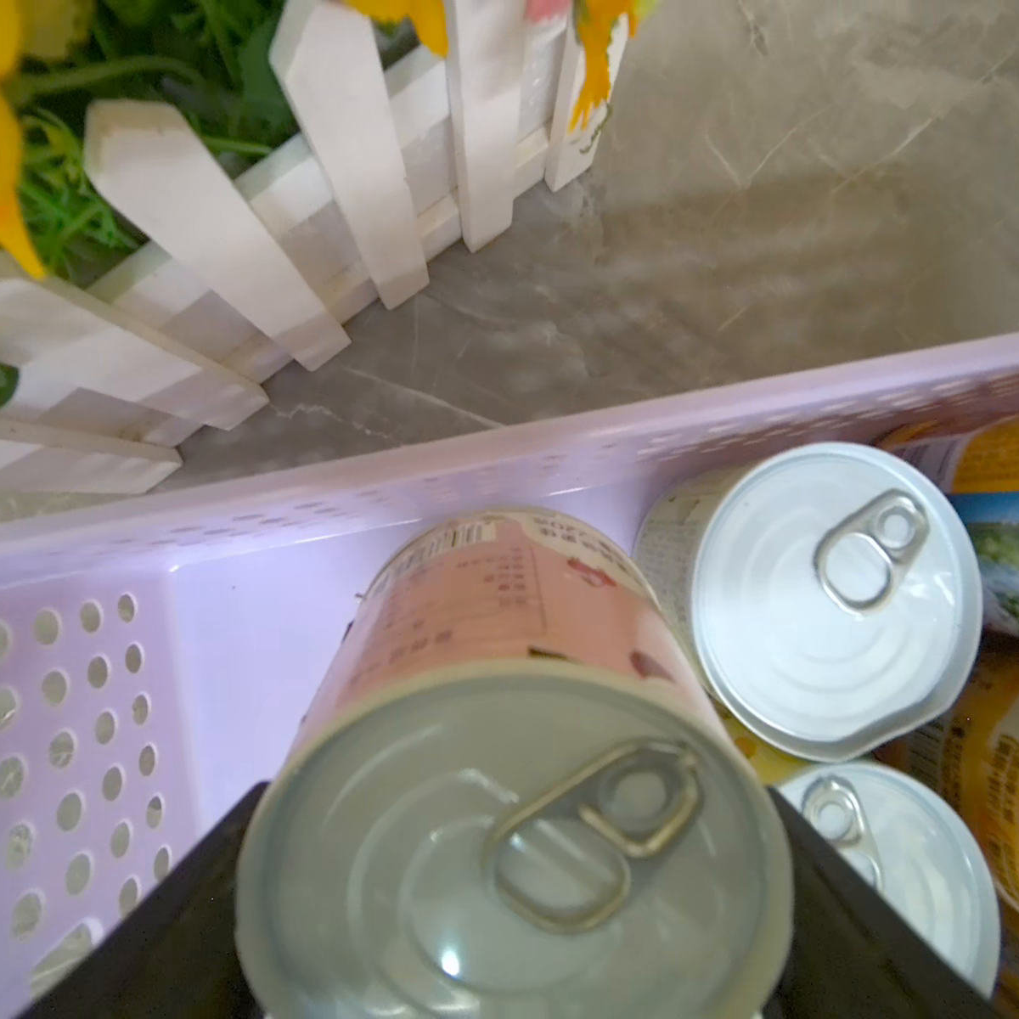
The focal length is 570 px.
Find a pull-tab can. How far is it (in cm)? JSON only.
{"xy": [829, 599], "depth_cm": 14.9}
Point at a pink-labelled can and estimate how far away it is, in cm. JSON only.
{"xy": [504, 846], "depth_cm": 7.6}
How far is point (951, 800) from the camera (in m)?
0.163
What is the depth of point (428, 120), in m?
0.137
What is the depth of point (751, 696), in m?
0.148
